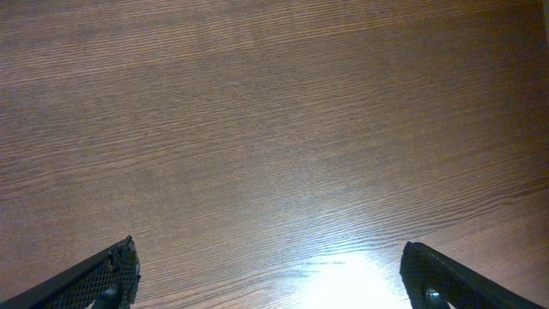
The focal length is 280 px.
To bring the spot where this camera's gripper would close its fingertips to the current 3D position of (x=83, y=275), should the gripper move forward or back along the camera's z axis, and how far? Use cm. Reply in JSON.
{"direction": "back", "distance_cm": 2.7}

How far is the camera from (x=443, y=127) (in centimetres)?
36.9

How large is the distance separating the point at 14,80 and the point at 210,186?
0.695 feet

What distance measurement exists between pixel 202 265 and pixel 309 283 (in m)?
0.127

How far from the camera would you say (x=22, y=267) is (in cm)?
26.7

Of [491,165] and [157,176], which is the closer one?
[157,176]

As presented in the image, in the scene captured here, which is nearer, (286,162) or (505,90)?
(286,162)

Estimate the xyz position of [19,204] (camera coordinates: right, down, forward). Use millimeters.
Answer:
(-243, 49, 265)

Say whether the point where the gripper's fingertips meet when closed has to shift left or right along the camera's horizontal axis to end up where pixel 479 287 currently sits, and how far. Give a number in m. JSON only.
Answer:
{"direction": "right", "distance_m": 0.048}

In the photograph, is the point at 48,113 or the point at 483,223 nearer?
the point at 48,113

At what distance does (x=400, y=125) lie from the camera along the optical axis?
1.163 feet

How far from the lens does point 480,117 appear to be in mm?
382

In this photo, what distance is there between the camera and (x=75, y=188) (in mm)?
276

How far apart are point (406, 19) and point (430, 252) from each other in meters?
0.360

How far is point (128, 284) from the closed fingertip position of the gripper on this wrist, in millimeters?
47

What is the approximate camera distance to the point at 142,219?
0.950 ft

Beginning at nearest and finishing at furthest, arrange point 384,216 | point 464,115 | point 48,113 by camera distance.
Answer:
1. point 48,113
2. point 384,216
3. point 464,115

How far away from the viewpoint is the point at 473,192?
1.252 feet

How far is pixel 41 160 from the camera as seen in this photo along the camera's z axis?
269 mm

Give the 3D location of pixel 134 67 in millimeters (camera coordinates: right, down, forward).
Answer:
(-142, -89, 285)

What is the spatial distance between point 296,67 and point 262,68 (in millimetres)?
41

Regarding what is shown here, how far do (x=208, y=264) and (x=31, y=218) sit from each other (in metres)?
0.179

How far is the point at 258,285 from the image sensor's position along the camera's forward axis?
0.317 meters

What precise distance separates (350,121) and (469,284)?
28.7cm

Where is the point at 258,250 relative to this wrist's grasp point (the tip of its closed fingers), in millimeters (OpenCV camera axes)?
(-15, 75, 222)

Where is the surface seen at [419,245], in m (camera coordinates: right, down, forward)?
(0.047, 0.029, 0.088)

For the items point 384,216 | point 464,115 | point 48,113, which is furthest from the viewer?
point 464,115
